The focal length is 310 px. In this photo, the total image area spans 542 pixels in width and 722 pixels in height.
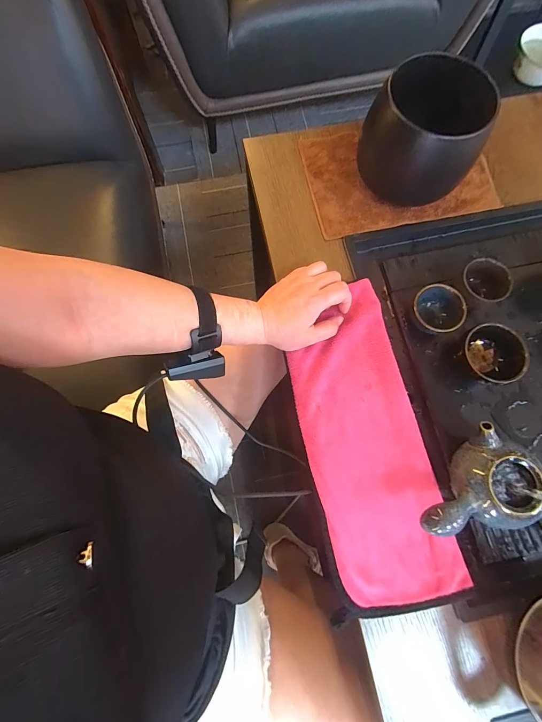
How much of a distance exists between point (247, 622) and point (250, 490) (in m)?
0.43

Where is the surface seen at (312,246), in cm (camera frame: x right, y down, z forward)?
(6.0, -16.3, 44.1)

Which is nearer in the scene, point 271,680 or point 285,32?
point 271,680

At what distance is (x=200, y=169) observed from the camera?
1.13 m

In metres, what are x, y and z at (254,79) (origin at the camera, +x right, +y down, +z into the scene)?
(-0.048, -0.826, 0.909)

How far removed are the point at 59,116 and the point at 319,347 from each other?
749 mm

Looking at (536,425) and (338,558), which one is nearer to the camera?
(338,558)

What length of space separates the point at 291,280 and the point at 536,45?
4.531ft

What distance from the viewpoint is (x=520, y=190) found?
46.3 cm

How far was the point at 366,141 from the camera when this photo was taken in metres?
0.42

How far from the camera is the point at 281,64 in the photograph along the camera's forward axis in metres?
0.89

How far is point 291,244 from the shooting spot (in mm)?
442

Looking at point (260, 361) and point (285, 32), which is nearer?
point (260, 361)

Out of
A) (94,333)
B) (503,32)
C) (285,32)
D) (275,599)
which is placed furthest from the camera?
(503,32)

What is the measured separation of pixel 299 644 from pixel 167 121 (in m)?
1.51

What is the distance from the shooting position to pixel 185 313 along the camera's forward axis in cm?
31.3

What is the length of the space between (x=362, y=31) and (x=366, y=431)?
109.5 cm

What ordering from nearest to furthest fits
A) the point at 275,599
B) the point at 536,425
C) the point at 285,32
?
1. the point at 536,425
2. the point at 275,599
3. the point at 285,32

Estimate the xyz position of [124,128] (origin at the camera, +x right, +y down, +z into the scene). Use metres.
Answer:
(-0.329, -0.521, 0.695)

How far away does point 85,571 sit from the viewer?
135mm

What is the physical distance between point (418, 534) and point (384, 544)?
38 millimetres

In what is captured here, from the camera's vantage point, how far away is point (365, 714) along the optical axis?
0.37 m

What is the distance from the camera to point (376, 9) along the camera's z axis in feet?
2.67
